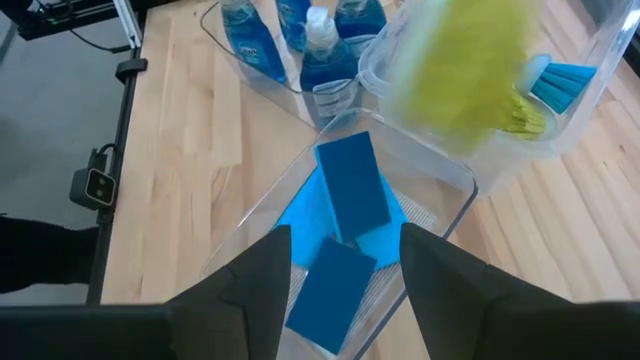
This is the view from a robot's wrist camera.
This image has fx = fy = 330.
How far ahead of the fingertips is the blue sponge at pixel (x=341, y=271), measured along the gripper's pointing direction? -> Around 195mm.
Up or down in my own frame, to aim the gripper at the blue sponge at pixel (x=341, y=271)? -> Down.
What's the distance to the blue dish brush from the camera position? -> Around 244mm.
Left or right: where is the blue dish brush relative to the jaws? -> Right.
